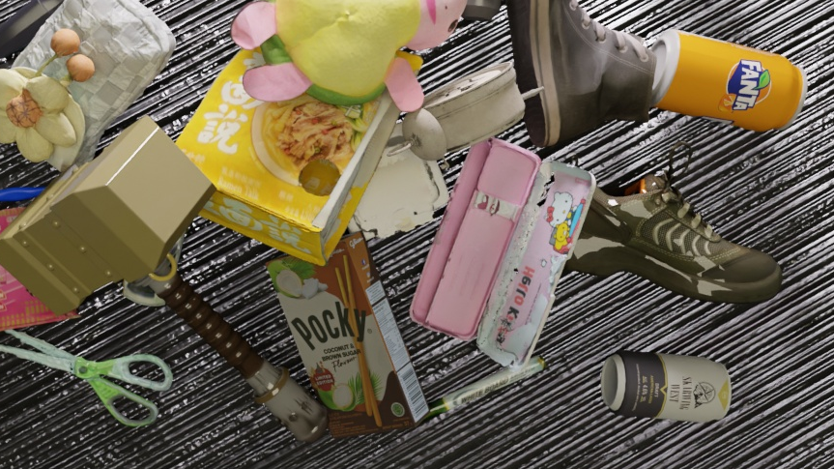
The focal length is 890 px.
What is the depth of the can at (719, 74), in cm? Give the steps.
Endpoints: (657, 64), (804, 99)
Real size ≈ 15.1 cm
Size in pixels = sqrt((804 - 657)^2 + (99 - 64)^2) = 151 px
Distance = focal length * real size / size in pixels = 890 * 15.1 / 151 = 89.0 cm
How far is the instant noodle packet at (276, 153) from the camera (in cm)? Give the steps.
Endpoints: (191, 117), (365, 192)
Real size ≈ 17.5 cm
Size in pixels = sqrt((365 - 191)^2 + (192 - 117)^2) = 189 px
Distance = focal length * real size / size in pixels = 890 * 17.5 / 189 = 82.4 cm
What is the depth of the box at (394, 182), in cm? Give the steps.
Endpoints: (401, 123), (350, 231)
Real size ≈ 11.5 cm
Size in pixels = sqrt((401 - 350)^2 + (231 - 123)^2) = 119 px
Distance = focal length * real size / size in pixels = 890 * 11.5 / 119 = 86.0 cm
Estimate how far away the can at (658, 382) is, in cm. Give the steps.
Endpoints: (600, 381), (731, 392)
Real size ≈ 13.2 cm
Size in pixels = sqrt((731 - 600)^2 + (392 - 381)^2) = 131 px
Distance = focal length * real size / size in pixels = 890 * 13.2 / 131 = 89.7 cm
